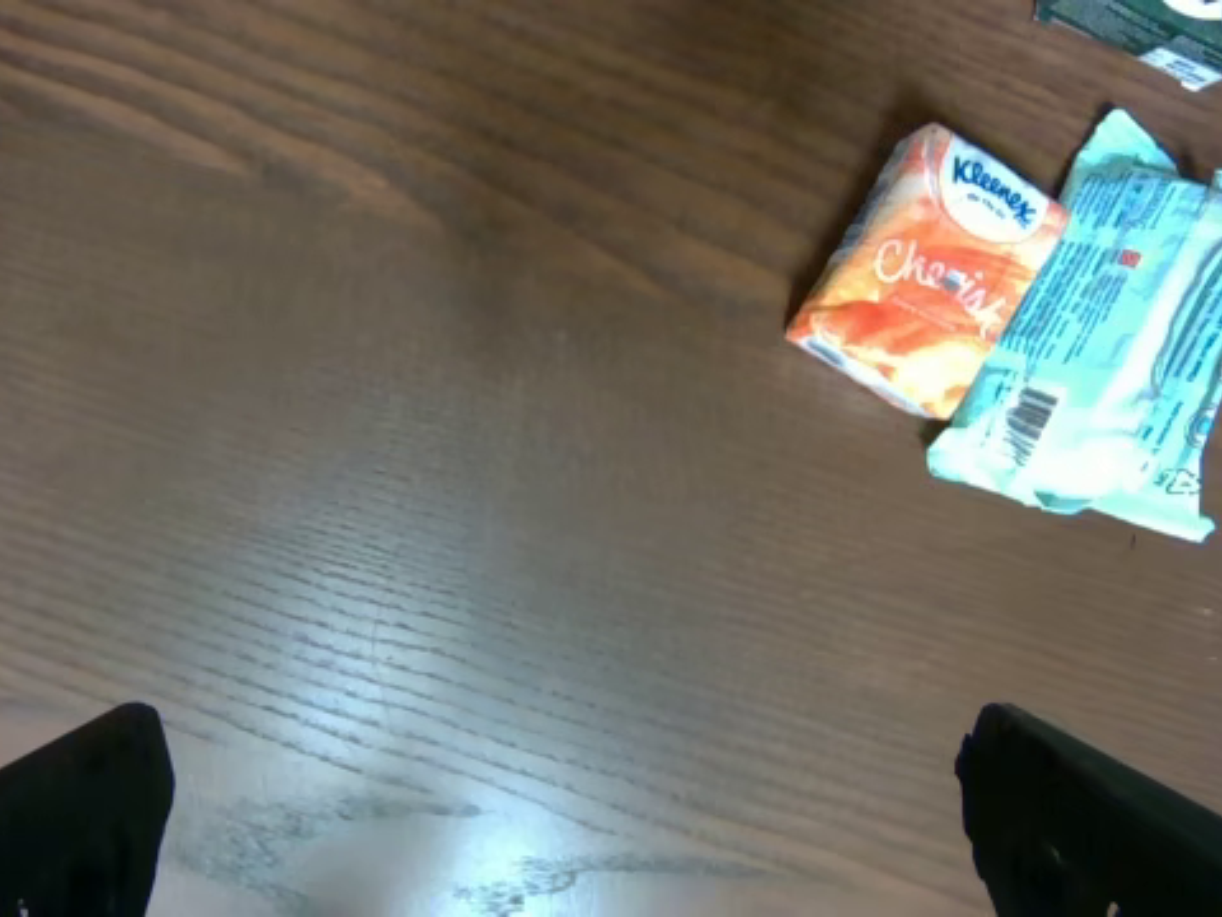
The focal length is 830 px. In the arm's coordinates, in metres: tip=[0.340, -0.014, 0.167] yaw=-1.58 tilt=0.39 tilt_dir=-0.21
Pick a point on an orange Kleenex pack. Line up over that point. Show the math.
Orange Kleenex pack: at (950, 240)
Where the gripper would land: (509, 526)
Offset right in the image ≈ 0.127 m
Offset up in the image ≈ 0.088 m
Image right, in the arm's axes = (cos(yaw), sin(yaw)) = (cos(-1.58), sin(-1.58)) = (-0.009, -1.000)
Image up, in the arm's axes = (-sin(yaw), cos(yaw)) = (1.000, -0.009)
Move = offset right × image right + offset up × image up = 0.127 × (-0.009, -1.000) + 0.088 × (1.000, -0.009) = (0.087, -0.128) m
Target = tip + move = (0.340, -0.014) + (0.087, -0.128) = (0.427, -0.142) m
Distance to move = √(0.087² + (-0.128)²) = 0.155 m
Already lined up (within 0.02 m)? 0.155 ≥ 0.02, so no
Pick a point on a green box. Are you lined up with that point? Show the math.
Green box: at (1200, 39)
Where the gripper would land: (509, 526)
Offset right in the image ≈ 0.209 m
Offset up in the image ≈ 0.152 m
Image right, in the arm's axes = (cos(yaw), sin(yaw)) = (cos(-1.58), sin(-1.58)) = (-0.009, -1.000)
Image up, in the arm's axes = (-sin(yaw), cos(yaw)) = (1.000, -0.009)
Move = offset right × image right + offset up × image up = 0.209 × (-0.009, -1.000) + 0.152 × (1.000, -0.009) = (0.150, -0.210) m
Target = tip + move = (0.340, -0.014) + (0.150, -0.210) = (0.490, -0.224) m
Distance to move = √(0.150² + (-0.210)²) = 0.258 m
Lined up (within 0.02 m)? 0.258 ≥ 0.02, so no
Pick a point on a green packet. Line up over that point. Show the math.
Green packet: at (1075, 434)
Where the gripper would land: (509, 526)
Offset right in the image ≈ 0.170 m
Offset up in the image ≈ 0.033 m
Image right, in the arm's axes = (cos(yaw), sin(yaw)) = (cos(-1.58), sin(-1.58)) = (-0.009, -1.000)
Image up, in the arm's axes = (-sin(yaw), cos(yaw)) = (1.000, -0.009)
Move = offset right × image right + offset up × image up = 0.170 × (-0.009, -1.000) + 0.033 × (1.000, -0.009) = (0.031, -0.170) m
Target = tip + move = (0.340, -0.014) + (0.031, -0.170) = (0.371, -0.184) m
Distance to move = √(0.031² + (-0.170)²) = 0.173 m
Already lined up (within 0.02 m)? 0.173 ≥ 0.02, so no
